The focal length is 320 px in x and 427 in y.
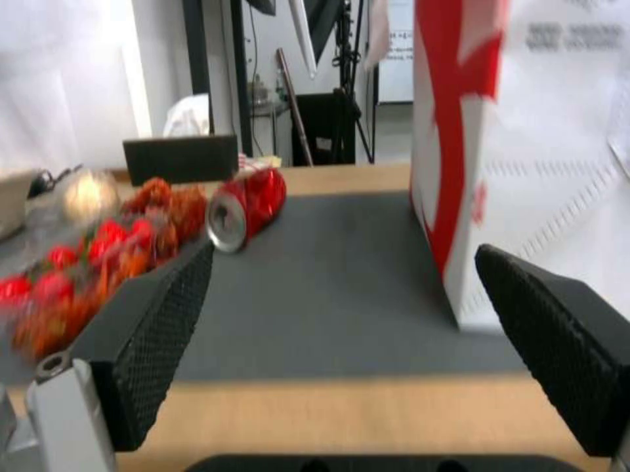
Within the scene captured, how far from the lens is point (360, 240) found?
0.40m

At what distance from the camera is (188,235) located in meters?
0.42

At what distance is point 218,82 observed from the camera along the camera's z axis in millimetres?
1136

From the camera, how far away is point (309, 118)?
2.74 m

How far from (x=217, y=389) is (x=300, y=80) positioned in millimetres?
2740

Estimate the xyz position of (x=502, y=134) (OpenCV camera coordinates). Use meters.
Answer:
(0.117, -0.049, 0.200)

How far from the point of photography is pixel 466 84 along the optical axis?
8.64 inches

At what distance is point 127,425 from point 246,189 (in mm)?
376

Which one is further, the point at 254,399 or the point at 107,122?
the point at 107,122

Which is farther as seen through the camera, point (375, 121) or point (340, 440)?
point (375, 121)

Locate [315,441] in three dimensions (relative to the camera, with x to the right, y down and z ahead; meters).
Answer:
(0.000, 0.084, 0.176)

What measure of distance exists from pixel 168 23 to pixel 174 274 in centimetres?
95.7

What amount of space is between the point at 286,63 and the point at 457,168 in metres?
2.62

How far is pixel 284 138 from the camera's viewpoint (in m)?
2.46

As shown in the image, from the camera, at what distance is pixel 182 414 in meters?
0.20

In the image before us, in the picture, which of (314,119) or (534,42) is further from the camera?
(314,119)

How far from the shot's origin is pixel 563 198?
8.03 inches

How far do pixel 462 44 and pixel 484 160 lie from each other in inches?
2.64

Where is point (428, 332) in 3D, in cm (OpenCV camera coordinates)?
(8.5, 5.3, 24.3)

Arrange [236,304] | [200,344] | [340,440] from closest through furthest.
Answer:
[340,440], [200,344], [236,304]

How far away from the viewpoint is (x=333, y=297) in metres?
0.29

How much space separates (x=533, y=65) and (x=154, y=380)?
0.746 feet

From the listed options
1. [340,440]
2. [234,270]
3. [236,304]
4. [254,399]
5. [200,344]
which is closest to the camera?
[340,440]
